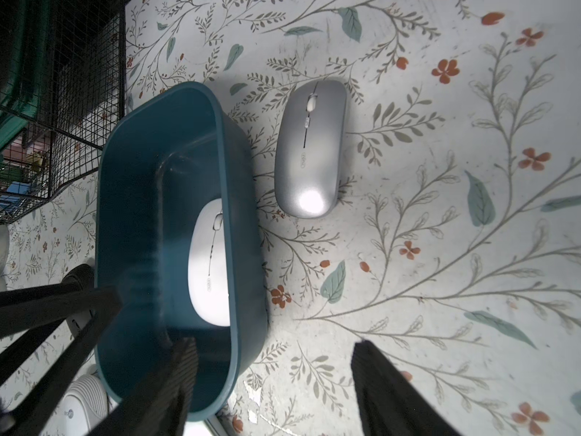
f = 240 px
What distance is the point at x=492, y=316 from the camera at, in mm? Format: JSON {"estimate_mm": 161}
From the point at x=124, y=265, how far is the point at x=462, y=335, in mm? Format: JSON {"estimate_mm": 297}
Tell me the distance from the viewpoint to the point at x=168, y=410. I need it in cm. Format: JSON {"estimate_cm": 7.6}
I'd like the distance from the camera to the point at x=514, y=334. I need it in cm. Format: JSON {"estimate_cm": 15.7}
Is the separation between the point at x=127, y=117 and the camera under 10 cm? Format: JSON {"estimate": false}
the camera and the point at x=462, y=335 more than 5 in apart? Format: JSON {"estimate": true}
